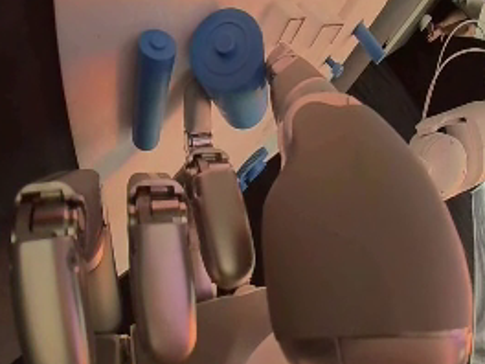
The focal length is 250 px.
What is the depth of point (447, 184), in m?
0.301
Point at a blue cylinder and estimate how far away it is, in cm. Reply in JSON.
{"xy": [153, 85], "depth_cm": 8.6}
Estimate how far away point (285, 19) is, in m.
0.130
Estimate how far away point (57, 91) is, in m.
0.073
